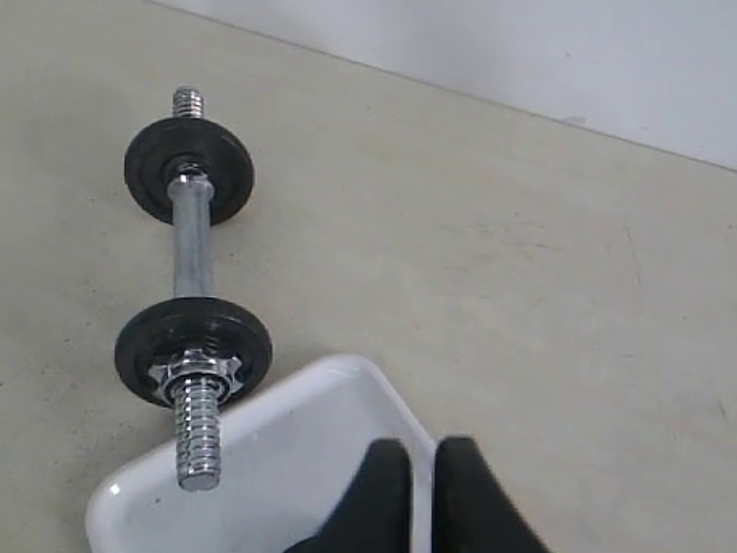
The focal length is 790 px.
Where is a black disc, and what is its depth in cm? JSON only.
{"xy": [175, 143], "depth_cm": 57.1}
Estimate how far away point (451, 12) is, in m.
0.668
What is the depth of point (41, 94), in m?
0.762
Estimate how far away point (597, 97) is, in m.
0.659
